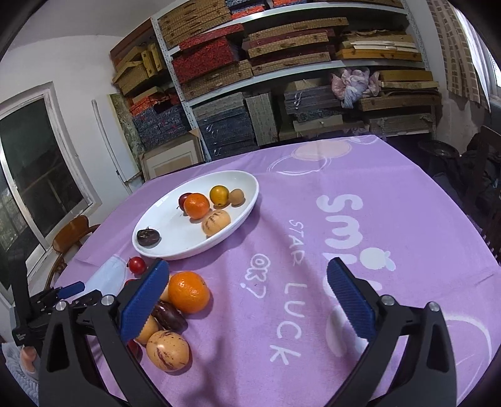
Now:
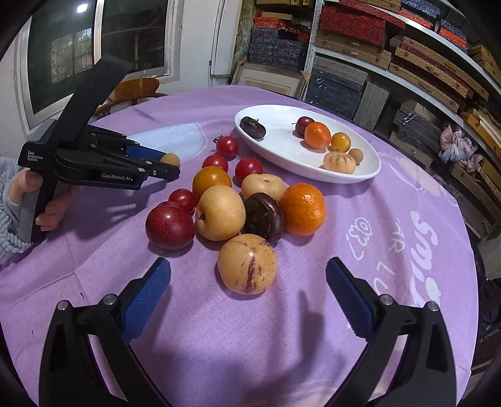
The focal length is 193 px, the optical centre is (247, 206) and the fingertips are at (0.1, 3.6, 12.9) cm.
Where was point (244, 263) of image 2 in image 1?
[155, 354]
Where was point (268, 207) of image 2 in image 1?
[158, 309]
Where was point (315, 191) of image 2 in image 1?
[186, 274]
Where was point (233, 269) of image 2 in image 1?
[153, 359]
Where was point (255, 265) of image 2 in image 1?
[161, 352]
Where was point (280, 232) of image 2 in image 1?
[179, 318]
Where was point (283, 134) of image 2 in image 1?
[176, 221]
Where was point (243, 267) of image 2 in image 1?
[156, 356]
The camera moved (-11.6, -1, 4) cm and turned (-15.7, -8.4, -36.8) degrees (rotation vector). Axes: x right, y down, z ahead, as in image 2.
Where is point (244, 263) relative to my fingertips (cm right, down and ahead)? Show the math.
Same point in image 1: (155, 354)
Lens distortion: too large to triangulate
Depth ≈ 12.2 cm
Right of the camera ≈ -0.2 cm
Down from the camera ≈ 3.8 cm
Offset = (right, down, depth) − fingertips = (-0.2, 3.8, 12.2) − (0.1, 3.6, 12.9) = (-0.3, 0.2, -0.7) cm
Would the fingertips close on that exact spot? yes
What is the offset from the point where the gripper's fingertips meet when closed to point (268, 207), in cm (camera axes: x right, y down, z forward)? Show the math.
Same point in image 1: (158, 309)
Lens distortion: too large to triangulate
Depth ≈ 15.1 cm
Right of the camera = (x − centre x) × depth ÷ focal length = (268 − 247) × 15.1 ÷ 193 = 1.6 cm
Down from the camera = (y − centre y) × depth ÷ focal length = (207 − 206) × 15.1 ÷ 193 = 0.1 cm
Offset = (right, down, depth) − fingertips = (1.6, 0.1, 15.1) − (0.1, 3.6, 12.9) = (1.5, -3.5, 2.2) cm
Would the fingertips close on that exact spot? no
